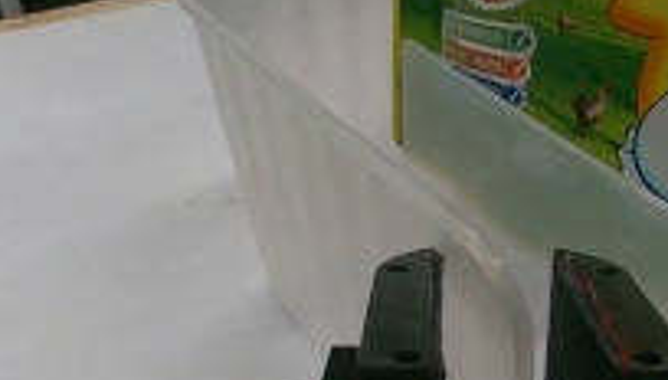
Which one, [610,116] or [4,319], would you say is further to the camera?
[4,319]

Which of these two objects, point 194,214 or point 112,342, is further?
point 194,214

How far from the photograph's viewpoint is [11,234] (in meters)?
0.24

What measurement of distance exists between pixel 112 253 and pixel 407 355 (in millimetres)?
176

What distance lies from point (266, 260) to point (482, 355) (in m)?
0.11

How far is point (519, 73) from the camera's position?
18.5 centimetres

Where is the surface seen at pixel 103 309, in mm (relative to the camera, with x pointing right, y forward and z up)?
(-67, 214, -35)

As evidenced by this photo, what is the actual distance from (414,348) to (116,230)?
0.18 m

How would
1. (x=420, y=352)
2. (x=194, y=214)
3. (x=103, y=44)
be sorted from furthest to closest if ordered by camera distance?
1. (x=103, y=44)
2. (x=194, y=214)
3. (x=420, y=352)

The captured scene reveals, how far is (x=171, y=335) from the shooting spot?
0.668ft

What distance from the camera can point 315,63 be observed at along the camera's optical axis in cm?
20.2

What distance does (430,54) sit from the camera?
19.4 cm

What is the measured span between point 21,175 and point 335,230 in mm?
163

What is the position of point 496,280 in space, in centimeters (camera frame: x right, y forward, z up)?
(2.1, 9.0, -1.2)

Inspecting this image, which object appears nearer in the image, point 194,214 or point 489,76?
point 489,76

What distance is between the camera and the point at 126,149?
0.28 meters

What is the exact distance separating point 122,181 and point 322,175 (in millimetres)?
144

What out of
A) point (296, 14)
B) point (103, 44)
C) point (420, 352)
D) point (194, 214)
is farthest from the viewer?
point (103, 44)

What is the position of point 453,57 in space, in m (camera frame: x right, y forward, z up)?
(0.033, 0.195, 0.036)

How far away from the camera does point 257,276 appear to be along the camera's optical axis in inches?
8.76

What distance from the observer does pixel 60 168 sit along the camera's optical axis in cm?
27.3

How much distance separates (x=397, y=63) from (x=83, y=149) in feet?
0.46

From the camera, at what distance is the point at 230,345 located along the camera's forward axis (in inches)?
7.86
